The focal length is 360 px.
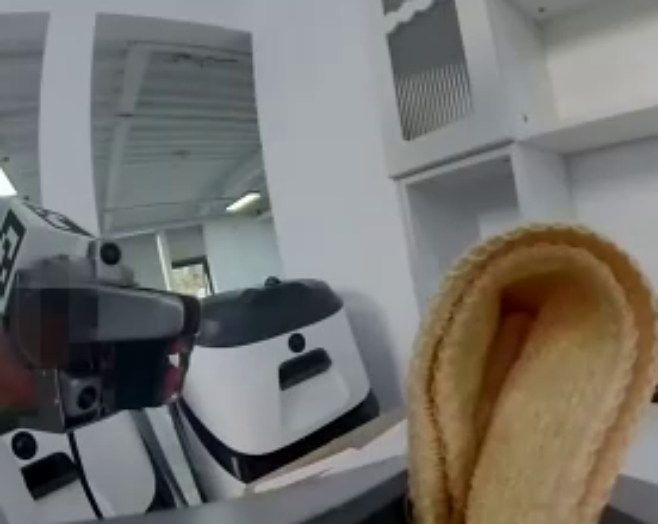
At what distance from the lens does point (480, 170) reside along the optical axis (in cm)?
63.8

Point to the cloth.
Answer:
(523, 401)

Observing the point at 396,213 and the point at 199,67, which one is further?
the point at 199,67

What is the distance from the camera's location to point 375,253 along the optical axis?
1.256 m

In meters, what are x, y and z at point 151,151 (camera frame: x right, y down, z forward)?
(-1.798, -1.072, 3.685)

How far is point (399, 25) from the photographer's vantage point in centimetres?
68.1

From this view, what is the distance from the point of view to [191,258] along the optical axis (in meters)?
6.673

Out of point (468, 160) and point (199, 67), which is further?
point (199, 67)

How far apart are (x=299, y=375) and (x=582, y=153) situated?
91.2 cm

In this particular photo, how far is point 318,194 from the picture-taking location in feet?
4.909

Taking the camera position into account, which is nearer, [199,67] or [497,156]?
[497,156]

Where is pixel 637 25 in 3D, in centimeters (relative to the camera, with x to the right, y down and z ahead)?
(55.7, -50.5, 47.0)

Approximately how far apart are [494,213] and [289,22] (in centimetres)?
131.5

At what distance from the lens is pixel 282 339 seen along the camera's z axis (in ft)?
3.281

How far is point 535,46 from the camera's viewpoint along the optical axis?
0.616 meters

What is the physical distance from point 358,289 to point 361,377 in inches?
14.49

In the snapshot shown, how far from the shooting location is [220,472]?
0.972m

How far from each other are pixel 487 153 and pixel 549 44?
1.216 feet
